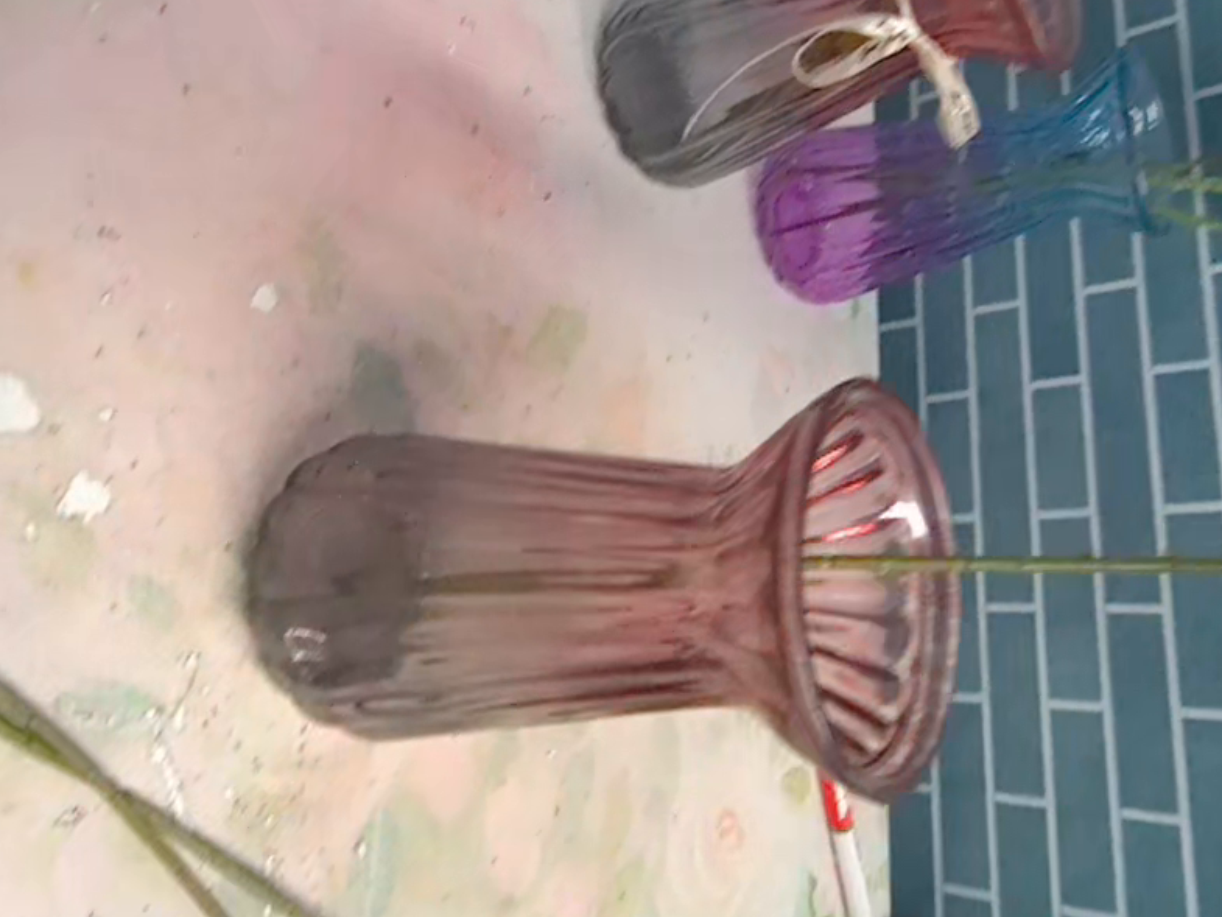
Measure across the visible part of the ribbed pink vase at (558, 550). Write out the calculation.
True size ≈ 22.4 cm
Edges: (265, 514), (958, 600)
Size in the image = √((958 − 265)² + (600 − 514)²) = 698 px
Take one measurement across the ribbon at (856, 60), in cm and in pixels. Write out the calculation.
True size ≈ 6.1 cm
Edges: (797, 80), (931, 35)
Size in the image = √((931 − 797)² + (80 − 35)²) = 141 px
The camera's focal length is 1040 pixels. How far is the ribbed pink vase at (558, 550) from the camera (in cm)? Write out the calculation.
Distance = focal length × true size / size in the image = 1040 × 22.4 / 698 = 33.4 cm
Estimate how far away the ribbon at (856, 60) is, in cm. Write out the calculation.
Distance = focal length × true size / size in the image = 1040 × 6.1 / 141 = 45.0 cm
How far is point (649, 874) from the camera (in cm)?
52.5
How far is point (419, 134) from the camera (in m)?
0.459
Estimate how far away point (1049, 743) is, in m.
0.743
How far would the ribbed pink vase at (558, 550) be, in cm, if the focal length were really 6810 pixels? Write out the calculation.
Distance = focal length × true size / size in the image = 6810 × 22.4 / 698 = 218.5 cm
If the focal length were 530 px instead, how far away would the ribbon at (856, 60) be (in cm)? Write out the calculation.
Distance = focal length × true size / size in the image = 530 × 6.1 / 141 = 22.9 cm
